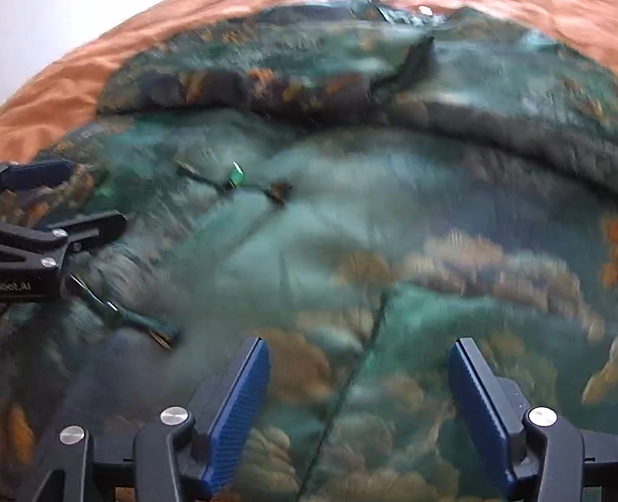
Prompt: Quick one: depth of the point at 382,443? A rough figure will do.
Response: It's roughly 0.10 metres from the lens.

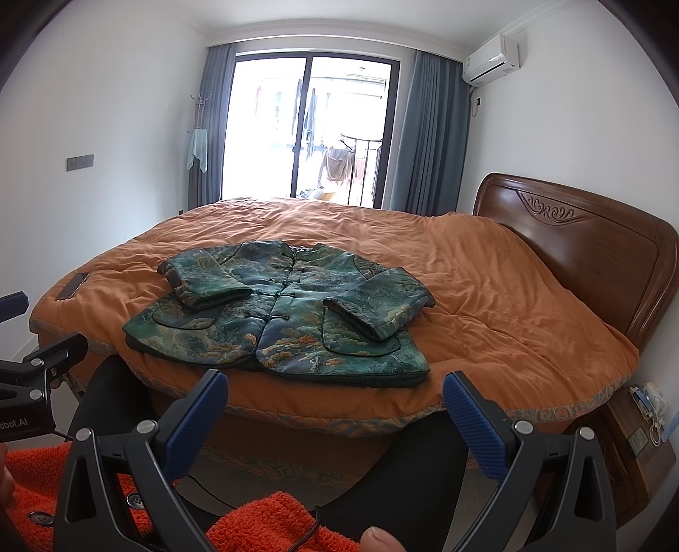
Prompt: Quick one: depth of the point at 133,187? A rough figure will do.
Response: It's roughly 1.67 metres from the lens.

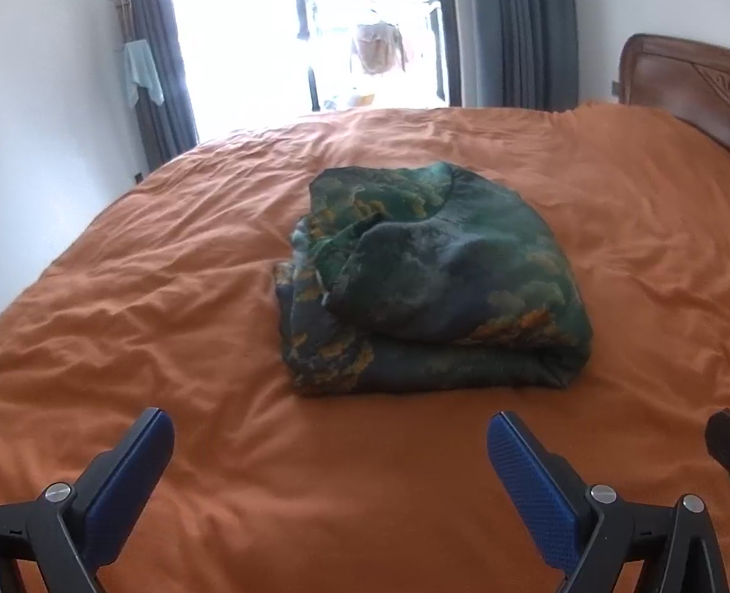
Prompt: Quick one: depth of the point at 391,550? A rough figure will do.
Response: It's roughly 0.19 metres from the lens.

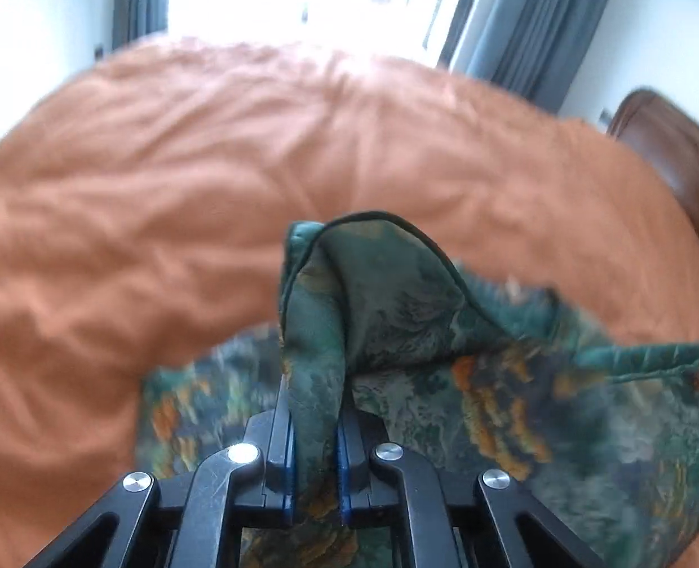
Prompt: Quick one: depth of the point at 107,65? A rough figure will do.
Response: It's roughly 0.51 metres from the lens.

